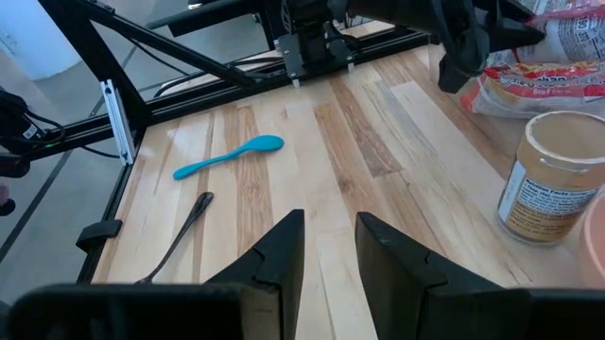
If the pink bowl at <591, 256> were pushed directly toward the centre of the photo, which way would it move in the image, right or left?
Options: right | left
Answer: left
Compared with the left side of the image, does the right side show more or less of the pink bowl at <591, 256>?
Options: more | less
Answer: more
